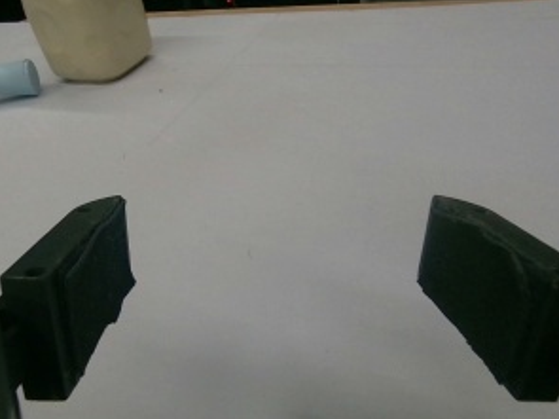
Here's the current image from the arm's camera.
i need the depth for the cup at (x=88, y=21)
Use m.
That's 0.32 metres.
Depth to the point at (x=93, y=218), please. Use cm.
Around 8 centimetres.
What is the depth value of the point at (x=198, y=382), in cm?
14 centimetres from the camera.
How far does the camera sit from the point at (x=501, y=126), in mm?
Close to 249 millimetres.
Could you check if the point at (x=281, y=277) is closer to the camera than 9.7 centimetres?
no
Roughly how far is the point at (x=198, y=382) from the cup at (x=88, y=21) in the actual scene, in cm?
30 centimetres or so.
